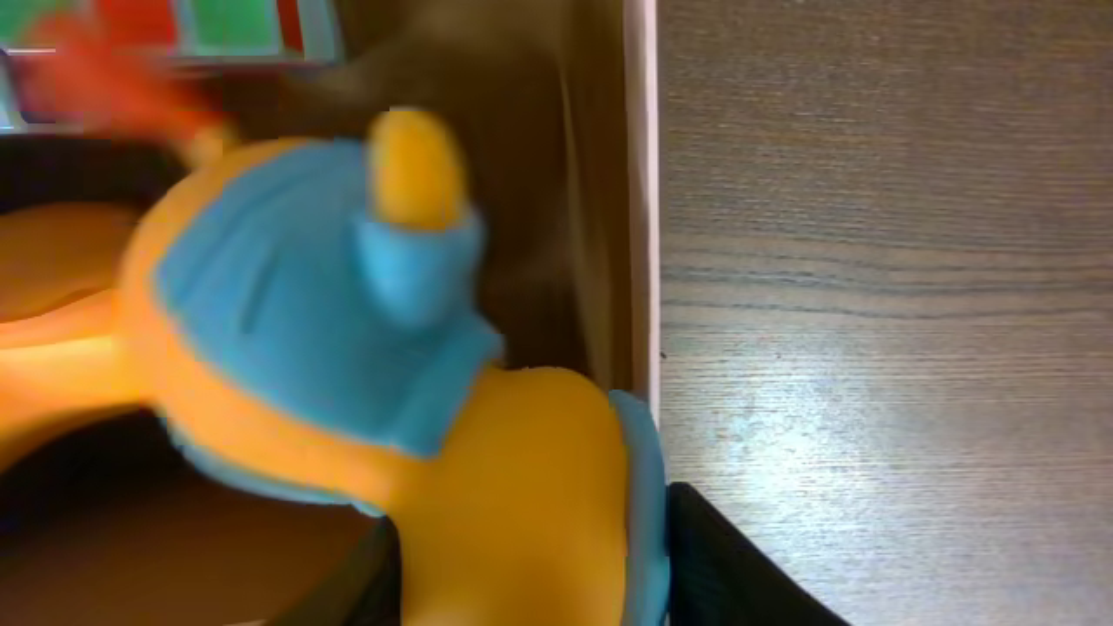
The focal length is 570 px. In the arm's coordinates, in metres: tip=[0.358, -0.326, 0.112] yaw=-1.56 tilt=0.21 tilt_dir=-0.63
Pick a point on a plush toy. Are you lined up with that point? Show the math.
Plush toy: pixel (313, 331)
Going straight down, the gripper lands at: (552, 514)
Error right in the picture: about -0.037 m
Error up in the picture: about 0.031 m
Picture right, in the arm's axes = (cos(yaw), sin(yaw)) = (cos(-1.56), sin(-1.56)) = (0.011, -1.000)
Picture up, in the arm's axes = (-sin(yaw), cos(yaw)) = (1.000, 0.011)
Move = error right * picture right + error up * picture up = -0.037 * (0.011, -1.000) + 0.031 * (1.000, 0.011) = (0.031, 0.037) m
New position = tip + move = (0.358, -0.326) + (0.031, 0.037) = (0.389, -0.289) m
Distance to move = sqrt(0.031^2 + 0.037^2) = 0.048 m
Lined up (within 0.02 m)? 0.048 >= 0.02, so no
